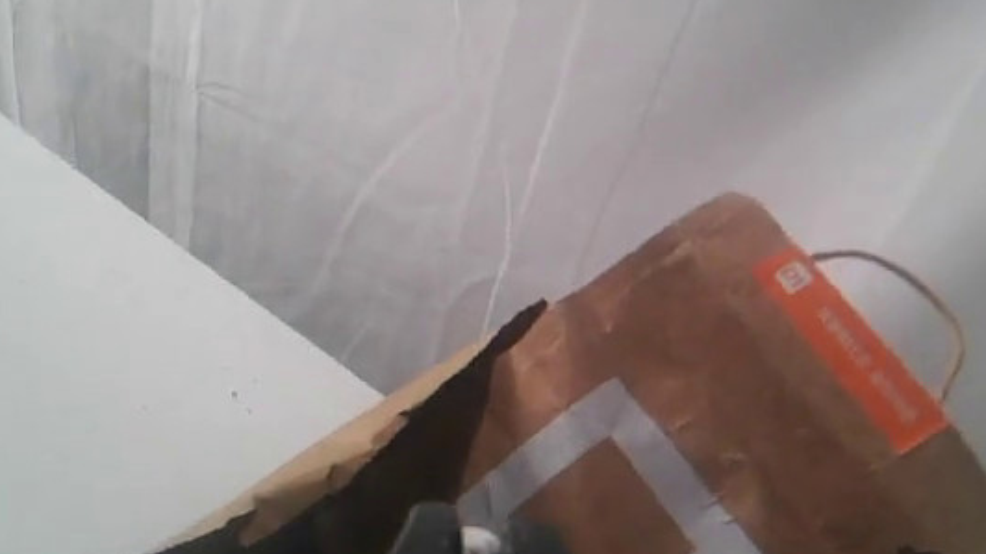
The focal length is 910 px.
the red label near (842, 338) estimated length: 0.064 meters.
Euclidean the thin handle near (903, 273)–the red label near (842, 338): 0.274 meters.
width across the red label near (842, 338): 0.016 meters.
